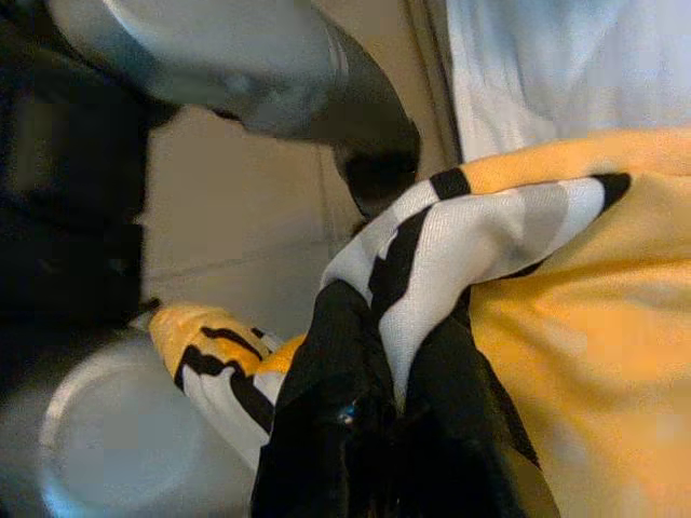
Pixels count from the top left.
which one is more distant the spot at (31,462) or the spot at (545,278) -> The spot at (31,462), it's more distant.
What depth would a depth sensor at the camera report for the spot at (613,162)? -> About 3.3 in.
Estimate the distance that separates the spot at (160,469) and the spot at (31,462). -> Around 2.1 in.
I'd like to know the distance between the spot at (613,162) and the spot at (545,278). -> Around 1.1 in, point to point.
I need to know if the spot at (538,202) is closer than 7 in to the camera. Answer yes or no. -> yes
